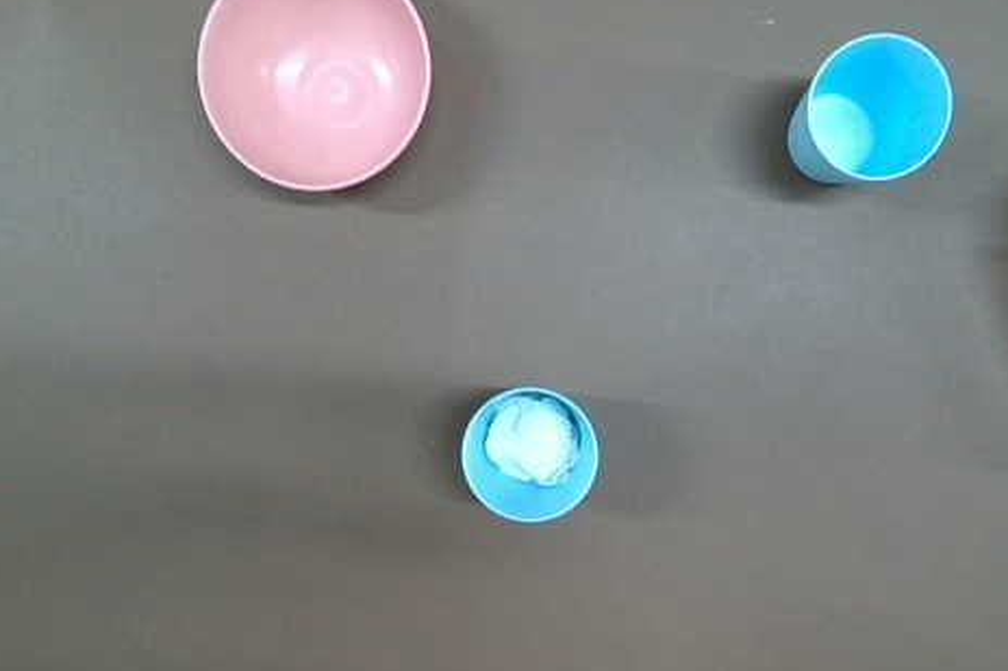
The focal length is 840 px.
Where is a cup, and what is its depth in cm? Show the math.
Pixel: (874, 111)
Endpoints: (870, 35), (870, 181)
Size in pixels = 181 - 35 = 146 px
Actual size ~ 8.4 cm
Distance = focal length * actual size / size in pixels = 840 * 8.4 / 146 = 48.3 cm
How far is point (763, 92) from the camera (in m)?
0.516
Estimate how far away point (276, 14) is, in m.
0.490
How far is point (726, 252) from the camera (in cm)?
52.9
